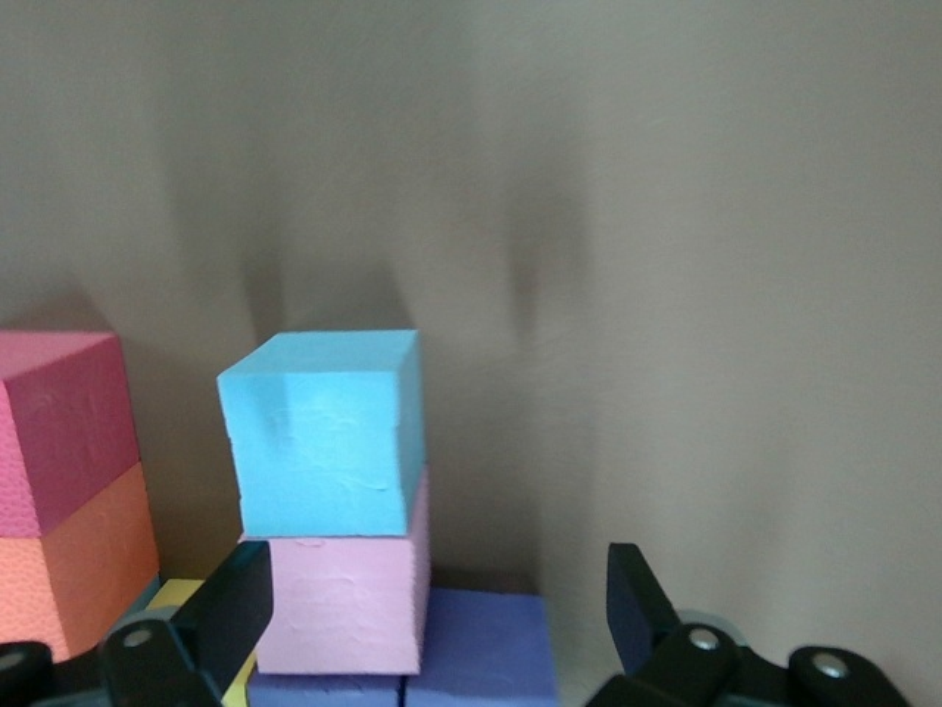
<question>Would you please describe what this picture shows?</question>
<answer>Colorful foam blocks are stacked in front of a plain grayish wall, with the two black fingers of a gripper visible at the bottom.</answer>
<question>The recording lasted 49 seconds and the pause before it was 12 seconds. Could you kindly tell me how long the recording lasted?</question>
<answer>The recording lasted 49 seconds.</answer>
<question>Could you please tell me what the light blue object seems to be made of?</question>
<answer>It seems to be made of foam.</answer>
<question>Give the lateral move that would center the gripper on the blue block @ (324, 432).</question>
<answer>4cm to the left.</answer>
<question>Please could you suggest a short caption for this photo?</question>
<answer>Stacked colorful blocks near a black gripper</answer>
